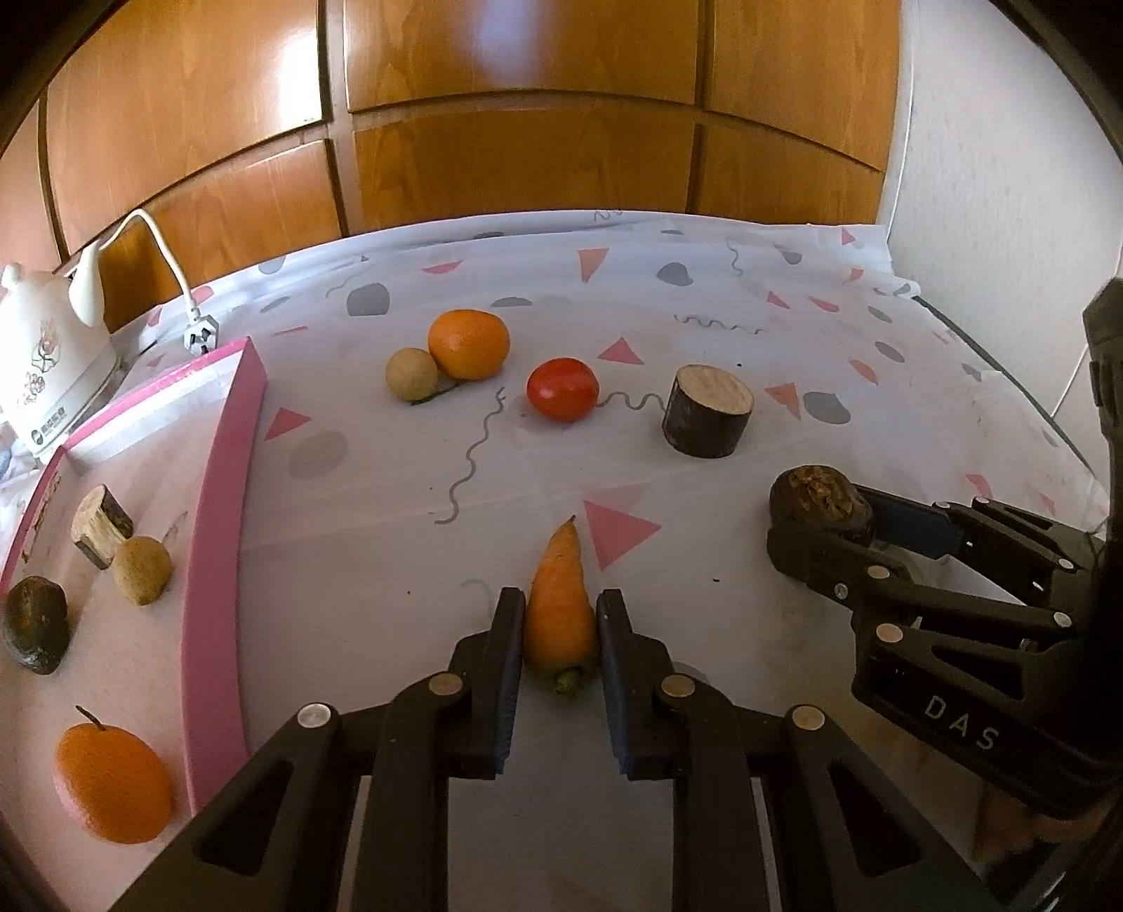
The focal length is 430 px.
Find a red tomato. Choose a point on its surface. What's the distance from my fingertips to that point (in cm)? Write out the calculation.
Where the fingertips would meet: at (556, 599), depth ≈ 13.1 cm
Red tomato: at (563, 390), depth ≈ 17.4 cm
Ahead = object depth − fingertip depth = 17.4 − 13.1 = 4.3 cm
Right of the fingertips ≈ 0.3 cm
Down from the fingertips ≈ -7.5 cm
Straight-line distance = √(ahead² + right² + down²) = √(4.3² + 0.3² + (-7.5)²) = 8.7 cm
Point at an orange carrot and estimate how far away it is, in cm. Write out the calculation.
Position in the image: (559, 610)
Edges: (526, 606), (592, 606)
Apparent size = 592 − 526 = 66 px
True size ≈ 1.8 cm
Depth = focal length × true size / apparent size = 430 × 1.8 / 66 = 11.7 cm
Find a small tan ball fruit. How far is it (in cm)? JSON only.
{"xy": [411, 374], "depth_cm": 18.5}
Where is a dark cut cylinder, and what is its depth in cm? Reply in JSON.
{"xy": [707, 411], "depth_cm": 15.7}
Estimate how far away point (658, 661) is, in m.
0.09
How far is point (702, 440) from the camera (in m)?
0.17
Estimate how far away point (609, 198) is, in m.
0.39
